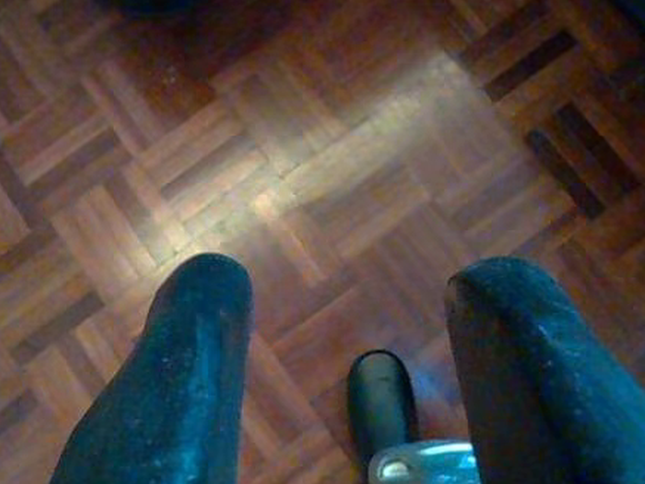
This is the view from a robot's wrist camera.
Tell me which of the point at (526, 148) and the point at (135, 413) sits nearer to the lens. The point at (135, 413).
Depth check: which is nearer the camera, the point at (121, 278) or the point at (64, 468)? The point at (64, 468).
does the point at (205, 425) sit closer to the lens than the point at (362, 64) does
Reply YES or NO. YES.
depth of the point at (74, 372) Roughly 66.6 cm.
